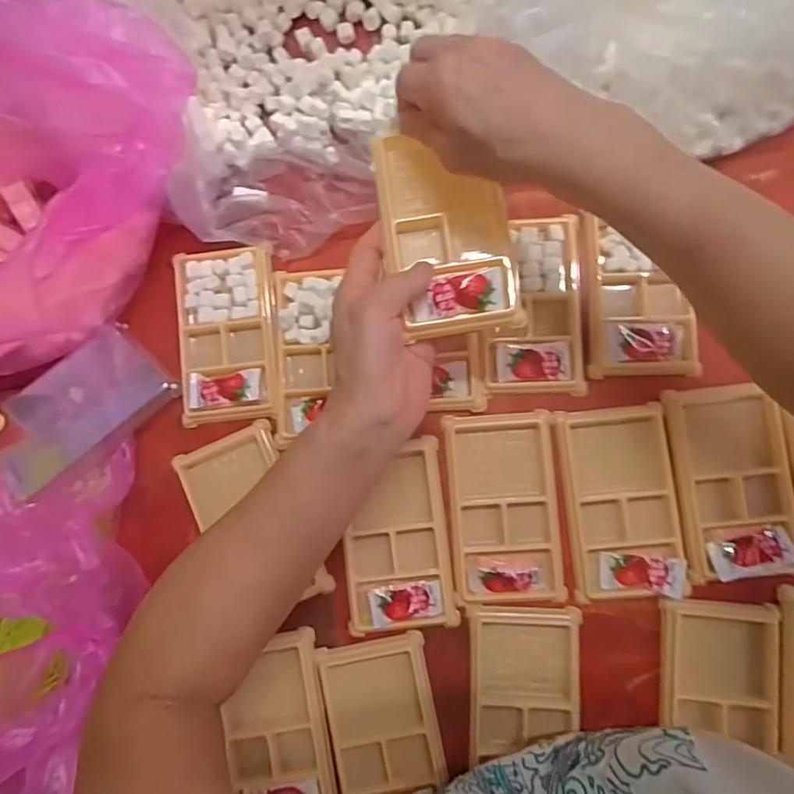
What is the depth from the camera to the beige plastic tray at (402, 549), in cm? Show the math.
Opposite edges: (410, 440), (430, 626)
True size parallel to the image plane ≈ 13.9 cm
Size in the image = √((430 - 410)² + (626 - 440)²) = 187 px
Focal length ≈ 550 px
Depth = focal length · true size / size in the image = 550 · 13.9 / 187 = 40.9 cm
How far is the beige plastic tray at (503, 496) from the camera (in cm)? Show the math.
Opposite edges: (496, 414), (512, 604)
True size parallel to the image plane ≈ 13.8 cm
Size in the image = √((512 - 496)² + (604 - 414)²) = 191 px
Depth = focal length · true size / size in the image = 550 · 13.8 / 191 = 39.7 cm
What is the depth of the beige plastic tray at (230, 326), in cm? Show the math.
Opposite edges: (219, 250), (229, 421)
True size parallel to the image plane ≈ 13.5 cm
Size in the image = √((229 - 219)² + (421 - 250)²) = 171 px
Depth = focal length · true size / size in the image = 550 · 13.5 / 171 = 43.4 cm
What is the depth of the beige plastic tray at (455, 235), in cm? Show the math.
Opposite edges: (402, 134), (436, 337)
True size parallel to the image plane ≈ 13.0 cm
Size in the image = √((436 - 402)² + (337 - 134)²) = 206 px
Depth = focal length · true size / size in the image = 550 · 13.0 / 206 = 34.7 cm
